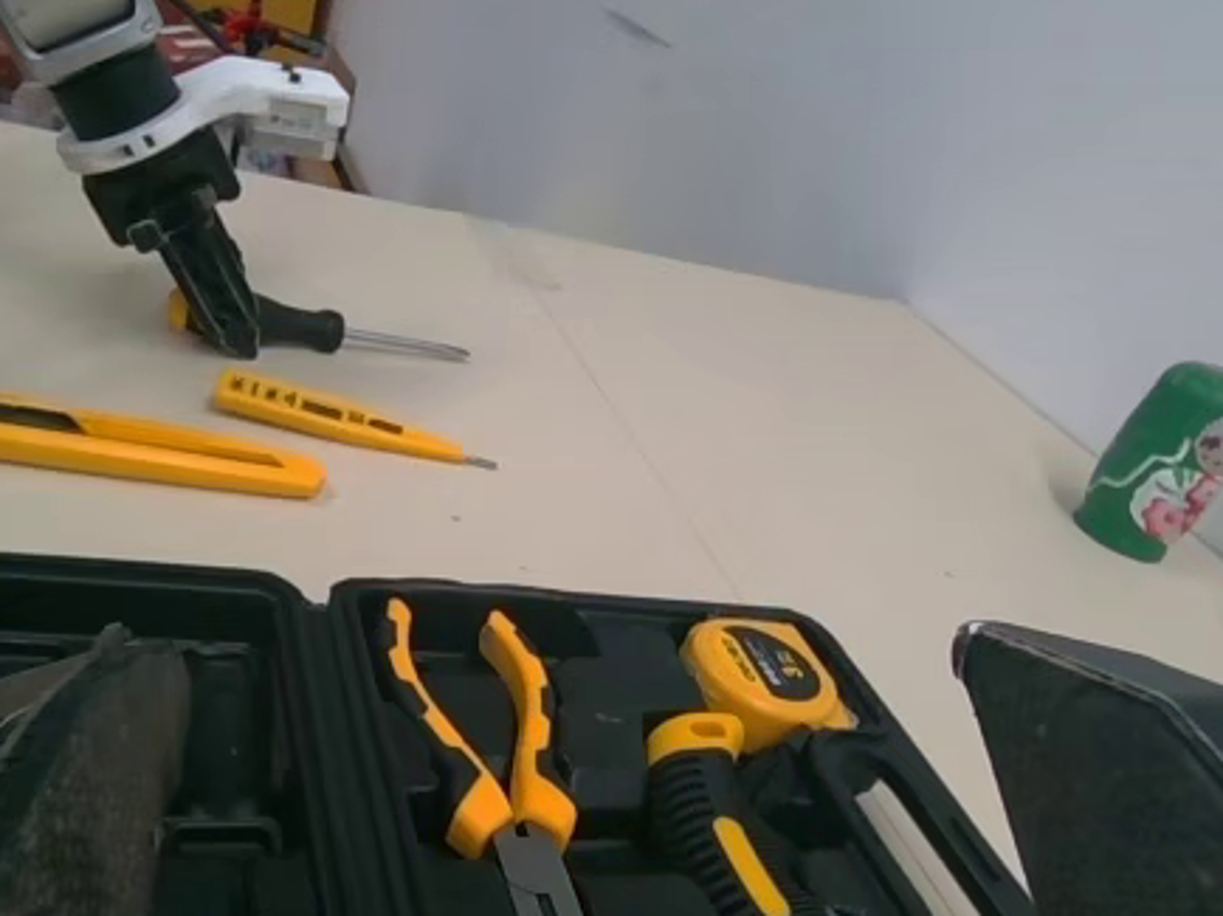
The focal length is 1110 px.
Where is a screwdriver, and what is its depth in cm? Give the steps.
Position in the image: (246, 395)
Opposite edges: (218, 386), (495, 462)
Size in the image = sqrt((495 - 218)^2 + (462 - 386)^2) = 287 px
Actual size ≈ 13.0 cm
Distance from the camera = focal length * actual size / size in the image = 1110 * 13.0 / 287 = 50.3 cm
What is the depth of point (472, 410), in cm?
56.0
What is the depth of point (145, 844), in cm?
8.7
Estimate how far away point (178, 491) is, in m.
0.429
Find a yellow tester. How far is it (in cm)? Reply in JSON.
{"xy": [753, 669], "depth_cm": 37.1}
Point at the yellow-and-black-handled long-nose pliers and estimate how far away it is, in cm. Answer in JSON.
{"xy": [522, 818], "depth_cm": 29.4}
